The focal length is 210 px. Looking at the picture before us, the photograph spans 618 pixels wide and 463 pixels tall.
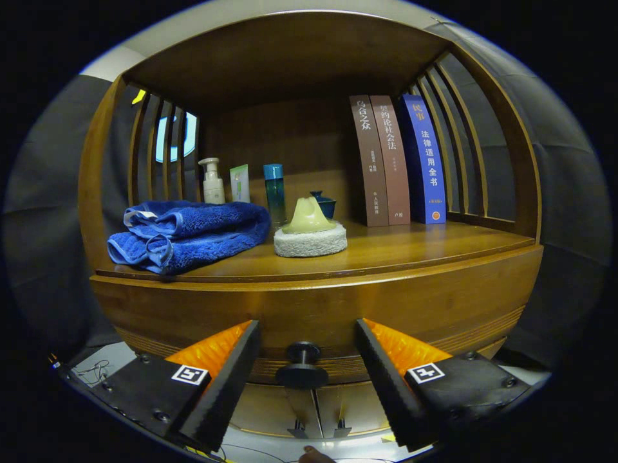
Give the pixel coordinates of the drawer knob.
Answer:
(300, 366)

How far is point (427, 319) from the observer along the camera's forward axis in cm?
12.9

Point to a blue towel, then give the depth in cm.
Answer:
(189, 235), 18.7 cm

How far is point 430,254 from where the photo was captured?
0.507 feet

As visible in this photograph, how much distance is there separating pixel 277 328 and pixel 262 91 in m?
0.52

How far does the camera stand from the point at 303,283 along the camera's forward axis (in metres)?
0.14

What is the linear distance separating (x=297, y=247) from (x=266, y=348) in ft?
0.34

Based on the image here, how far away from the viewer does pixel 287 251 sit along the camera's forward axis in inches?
7.65

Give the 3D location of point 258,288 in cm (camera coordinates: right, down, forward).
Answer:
(-3.5, 4.5, 13.8)

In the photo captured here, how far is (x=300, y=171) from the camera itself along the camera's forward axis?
1.545 ft

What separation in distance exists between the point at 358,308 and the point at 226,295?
93mm

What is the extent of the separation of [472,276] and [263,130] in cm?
52.5

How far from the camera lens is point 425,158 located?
281 millimetres

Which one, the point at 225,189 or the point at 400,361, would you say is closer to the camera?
the point at 400,361

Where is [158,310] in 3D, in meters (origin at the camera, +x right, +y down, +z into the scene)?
(-0.135, 0.079, 0.140)

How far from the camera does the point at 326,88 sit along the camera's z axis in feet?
1.27

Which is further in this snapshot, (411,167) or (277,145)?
(277,145)

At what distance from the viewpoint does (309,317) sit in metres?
0.13

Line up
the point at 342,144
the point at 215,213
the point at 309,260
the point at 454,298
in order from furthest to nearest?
the point at 342,144 → the point at 215,213 → the point at 309,260 → the point at 454,298
